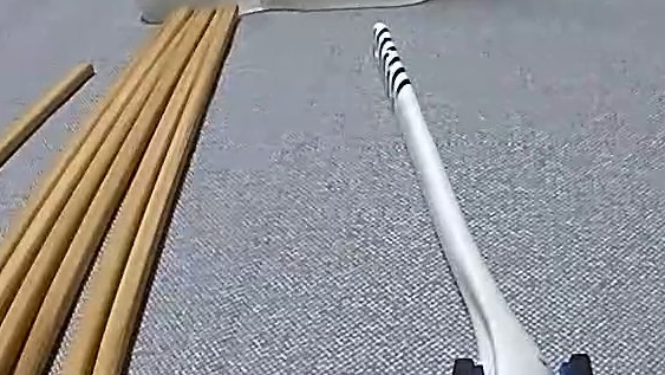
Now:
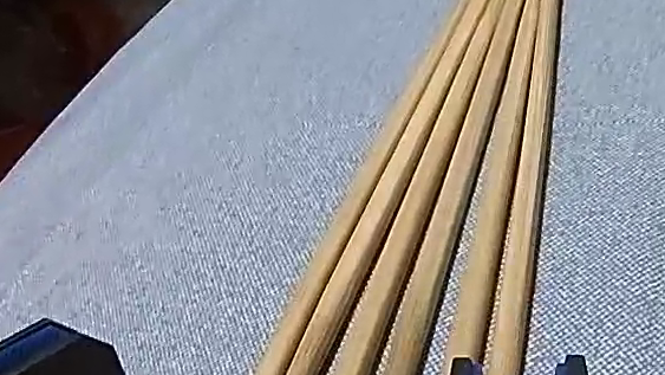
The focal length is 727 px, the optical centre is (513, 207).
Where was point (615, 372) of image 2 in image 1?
[205, 362]
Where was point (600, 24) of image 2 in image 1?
[255, 73]
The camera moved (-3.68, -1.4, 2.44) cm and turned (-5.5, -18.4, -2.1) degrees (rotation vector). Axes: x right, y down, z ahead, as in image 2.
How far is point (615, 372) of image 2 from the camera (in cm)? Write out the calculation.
In image 1: (205, 362)
Lens distortion: too large to triangulate
Depth by eye ~ 13.3 cm
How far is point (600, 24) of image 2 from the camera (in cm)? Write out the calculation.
In image 1: (255, 73)
Lens distortion: too large to triangulate
Depth by eye ~ 22.8 cm
